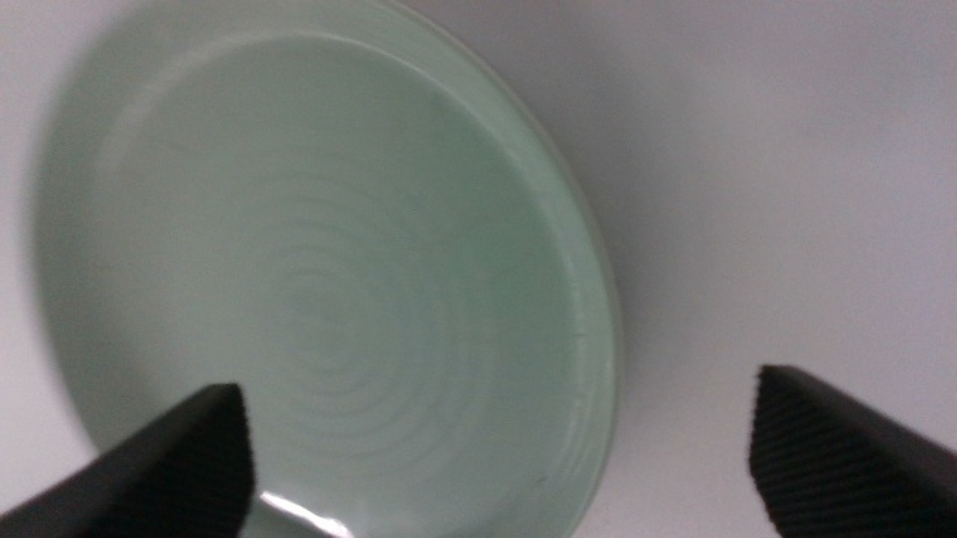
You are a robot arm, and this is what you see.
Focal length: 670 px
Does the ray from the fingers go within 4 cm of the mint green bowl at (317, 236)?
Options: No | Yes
No
